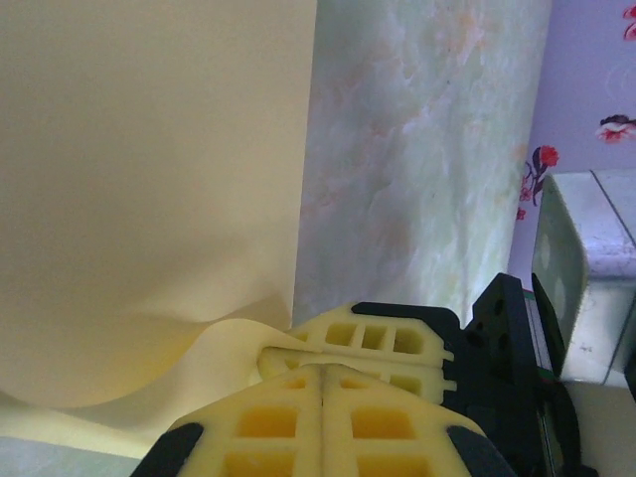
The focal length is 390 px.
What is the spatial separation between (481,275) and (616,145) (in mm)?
262

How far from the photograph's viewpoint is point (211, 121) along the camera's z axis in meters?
0.109

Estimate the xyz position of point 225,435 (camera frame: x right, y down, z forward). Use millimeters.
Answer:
(-15, 31, 62)

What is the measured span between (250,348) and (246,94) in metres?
0.084

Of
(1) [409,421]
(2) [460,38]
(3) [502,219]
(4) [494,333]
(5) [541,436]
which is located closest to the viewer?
(1) [409,421]

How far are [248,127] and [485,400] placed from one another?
108 mm

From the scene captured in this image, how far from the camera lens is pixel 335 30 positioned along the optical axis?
14.5 centimetres

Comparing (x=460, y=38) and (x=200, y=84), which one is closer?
(x=200, y=84)

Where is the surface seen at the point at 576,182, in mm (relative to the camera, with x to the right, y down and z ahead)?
(66, -14, 99)

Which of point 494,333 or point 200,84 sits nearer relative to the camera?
point 200,84

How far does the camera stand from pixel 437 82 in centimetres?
23.3

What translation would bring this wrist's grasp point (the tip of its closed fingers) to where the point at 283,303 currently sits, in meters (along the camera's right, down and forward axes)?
(-0.014, -0.004, 0.057)

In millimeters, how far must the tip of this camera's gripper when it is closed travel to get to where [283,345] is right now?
45

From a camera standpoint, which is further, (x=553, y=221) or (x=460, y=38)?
(x=460, y=38)

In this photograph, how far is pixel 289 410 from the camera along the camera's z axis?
0.232 feet

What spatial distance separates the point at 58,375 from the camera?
0.291 ft

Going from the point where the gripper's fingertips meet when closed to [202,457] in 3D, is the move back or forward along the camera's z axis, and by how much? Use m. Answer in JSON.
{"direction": "back", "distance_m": 0.039}

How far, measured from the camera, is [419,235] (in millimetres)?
257

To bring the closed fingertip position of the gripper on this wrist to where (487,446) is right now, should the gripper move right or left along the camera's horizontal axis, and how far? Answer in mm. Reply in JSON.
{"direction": "right", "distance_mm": 25}

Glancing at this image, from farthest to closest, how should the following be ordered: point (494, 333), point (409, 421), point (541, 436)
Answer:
point (494, 333) → point (541, 436) → point (409, 421)

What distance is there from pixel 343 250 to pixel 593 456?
0.113 meters

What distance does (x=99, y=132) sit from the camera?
8.6cm

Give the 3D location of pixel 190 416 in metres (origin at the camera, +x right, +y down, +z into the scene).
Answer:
(-0.022, 0.031, 0.067)

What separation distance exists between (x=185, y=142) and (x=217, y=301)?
0.050 m

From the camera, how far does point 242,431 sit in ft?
0.227

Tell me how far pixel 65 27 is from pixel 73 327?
0.064 m

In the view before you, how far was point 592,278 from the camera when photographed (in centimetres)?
8.1
